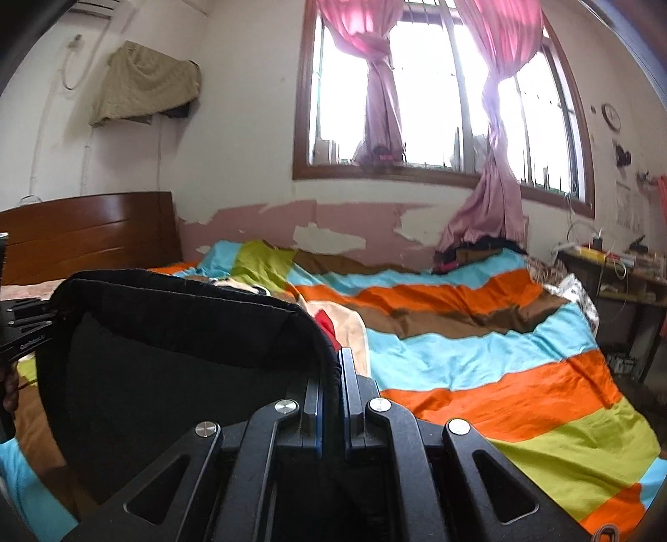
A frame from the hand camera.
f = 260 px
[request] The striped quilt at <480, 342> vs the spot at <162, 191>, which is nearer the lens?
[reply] the striped quilt at <480, 342>
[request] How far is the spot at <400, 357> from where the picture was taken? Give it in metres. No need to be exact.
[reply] ~0.56 metres
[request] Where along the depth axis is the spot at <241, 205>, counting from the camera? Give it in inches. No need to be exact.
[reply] ~52 inches
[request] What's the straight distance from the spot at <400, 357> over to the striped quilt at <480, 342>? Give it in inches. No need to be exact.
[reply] ~9 inches
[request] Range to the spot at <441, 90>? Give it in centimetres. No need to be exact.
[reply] ~92 centimetres
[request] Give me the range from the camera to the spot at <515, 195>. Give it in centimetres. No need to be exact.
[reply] ~91 centimetres
